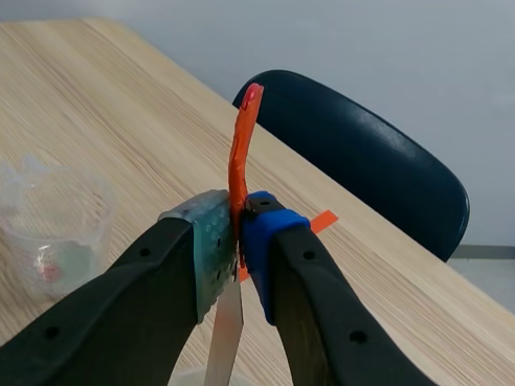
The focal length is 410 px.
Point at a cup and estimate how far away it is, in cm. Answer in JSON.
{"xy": [53, 210], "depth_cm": 42.5}
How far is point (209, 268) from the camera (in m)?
0.11
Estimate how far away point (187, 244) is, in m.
0.10
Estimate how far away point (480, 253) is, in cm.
167.7
